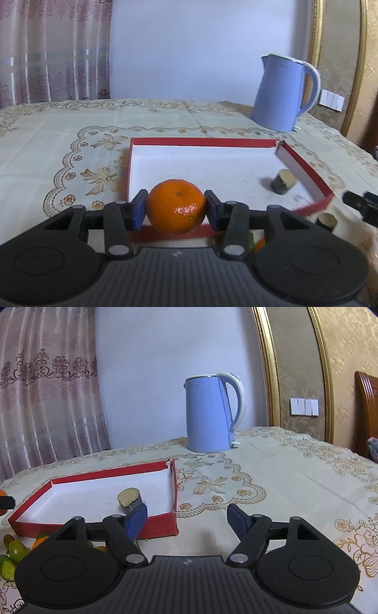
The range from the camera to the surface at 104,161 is 32 cm.
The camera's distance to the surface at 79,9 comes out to 78 cm.
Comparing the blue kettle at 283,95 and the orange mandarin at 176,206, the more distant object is the blue kettle.
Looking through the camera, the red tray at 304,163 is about 34 cm away.
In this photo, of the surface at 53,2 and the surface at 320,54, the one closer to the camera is the surface at 53,2.
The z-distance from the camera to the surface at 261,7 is 84 cm.
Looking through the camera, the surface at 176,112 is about 58 cm away.
